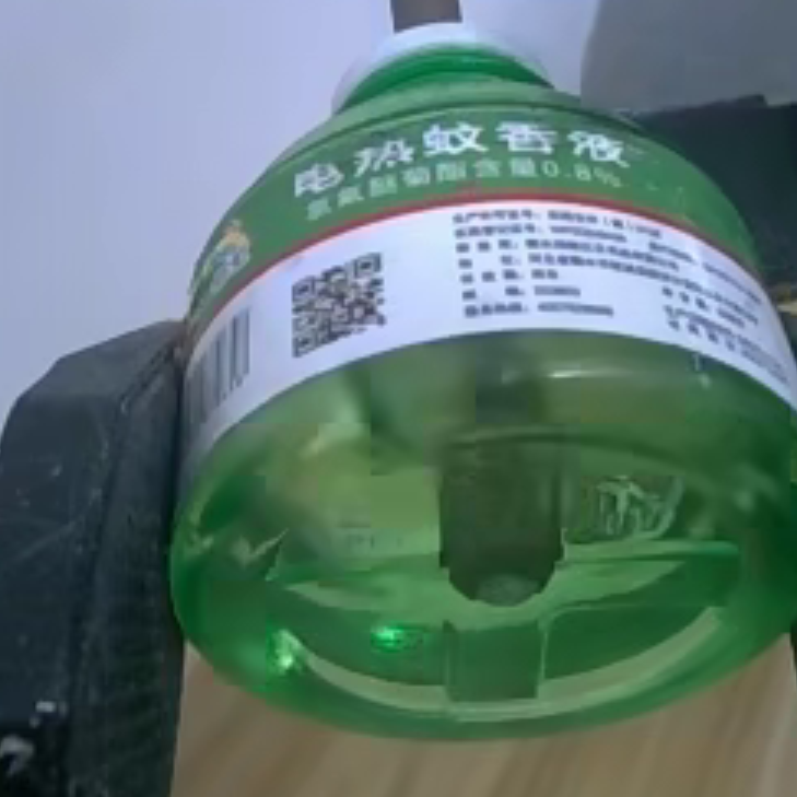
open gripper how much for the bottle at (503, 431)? About 1.8 in, judging by the image.
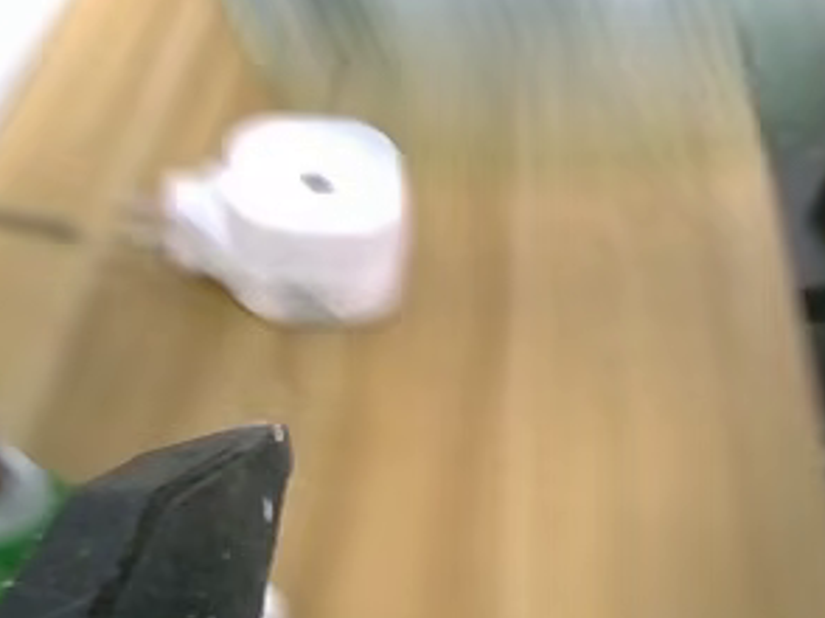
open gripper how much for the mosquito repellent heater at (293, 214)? About 3.2 in, judging by the image.
